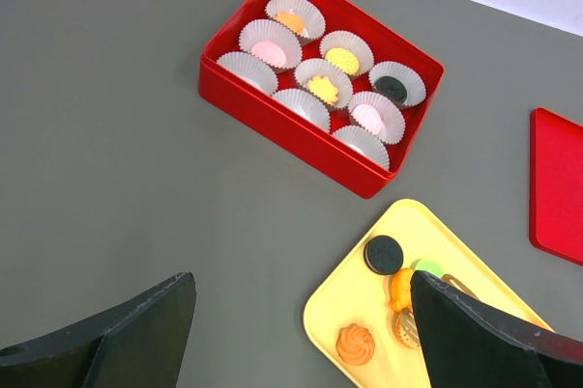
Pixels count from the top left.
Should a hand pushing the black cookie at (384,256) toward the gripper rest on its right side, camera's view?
yes
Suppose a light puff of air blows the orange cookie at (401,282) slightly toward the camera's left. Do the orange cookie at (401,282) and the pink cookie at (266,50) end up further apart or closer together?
closer together
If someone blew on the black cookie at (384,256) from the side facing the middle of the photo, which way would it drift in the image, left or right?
right
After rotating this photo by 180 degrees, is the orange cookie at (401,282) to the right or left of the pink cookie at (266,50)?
left
